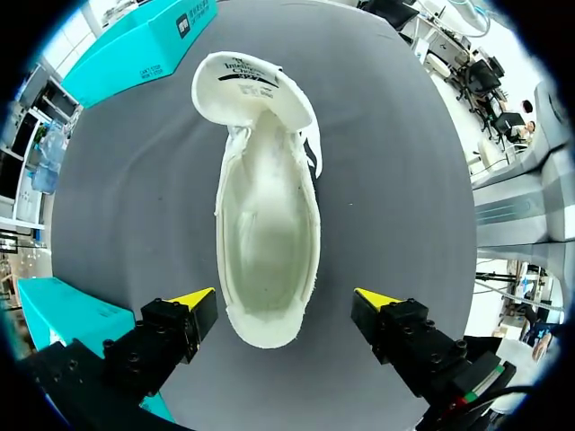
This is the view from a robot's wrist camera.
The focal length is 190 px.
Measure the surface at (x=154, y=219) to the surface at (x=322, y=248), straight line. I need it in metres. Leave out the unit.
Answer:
0.22
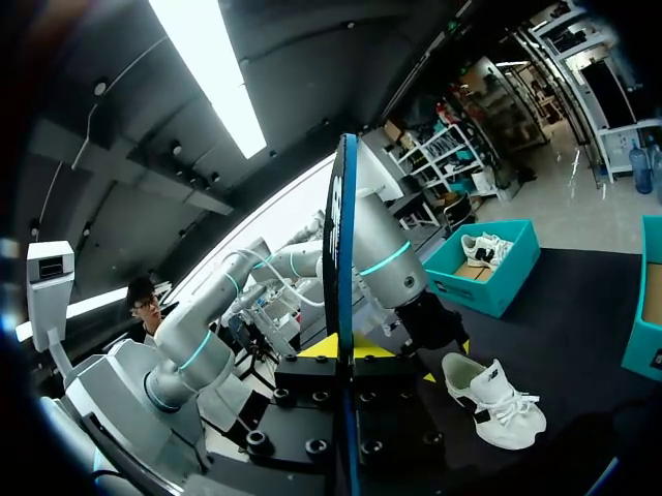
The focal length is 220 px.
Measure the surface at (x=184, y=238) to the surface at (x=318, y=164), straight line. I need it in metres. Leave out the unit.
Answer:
3.81
